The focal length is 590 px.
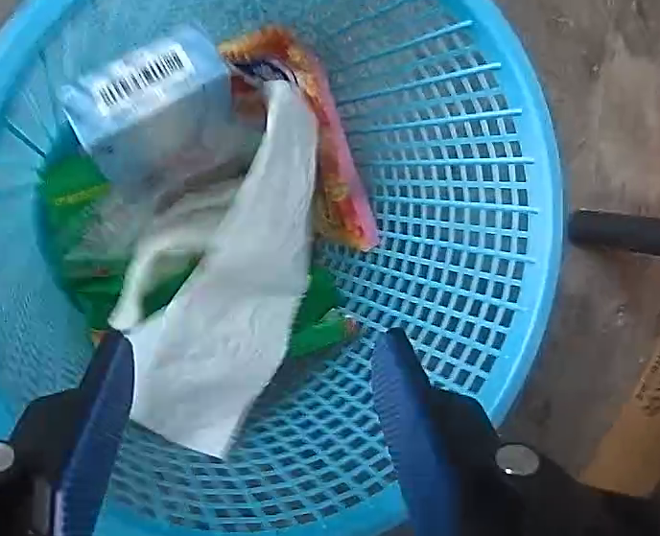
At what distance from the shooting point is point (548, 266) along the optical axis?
0.263 m

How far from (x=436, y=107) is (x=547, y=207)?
0.231ft

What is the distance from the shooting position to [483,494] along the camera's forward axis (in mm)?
79

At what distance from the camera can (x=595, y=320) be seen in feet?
2.096

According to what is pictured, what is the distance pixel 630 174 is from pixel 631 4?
0.679 feet

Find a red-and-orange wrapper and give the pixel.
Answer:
(323, 146)

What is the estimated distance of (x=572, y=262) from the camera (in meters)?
0.592

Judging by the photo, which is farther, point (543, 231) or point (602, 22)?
point (602, 22)

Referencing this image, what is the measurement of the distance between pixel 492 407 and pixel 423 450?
195 millimetres

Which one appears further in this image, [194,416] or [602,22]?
[602,22]

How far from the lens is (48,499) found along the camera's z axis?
0.071 metres

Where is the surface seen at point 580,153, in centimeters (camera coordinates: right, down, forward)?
(26.8, -11.2, 57.5)

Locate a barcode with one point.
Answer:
[142,77]

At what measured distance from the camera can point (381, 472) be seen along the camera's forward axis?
0.275m

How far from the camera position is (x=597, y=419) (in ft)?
2.270

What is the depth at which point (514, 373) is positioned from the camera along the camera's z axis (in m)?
0.273

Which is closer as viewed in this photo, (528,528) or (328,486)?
(528,528)

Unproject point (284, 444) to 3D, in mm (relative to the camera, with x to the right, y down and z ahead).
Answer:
(-22, 91, 294)

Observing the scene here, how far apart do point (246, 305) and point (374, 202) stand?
0.098 meters

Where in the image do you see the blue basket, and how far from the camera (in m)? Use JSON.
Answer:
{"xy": [448, 174], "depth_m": 0.288}
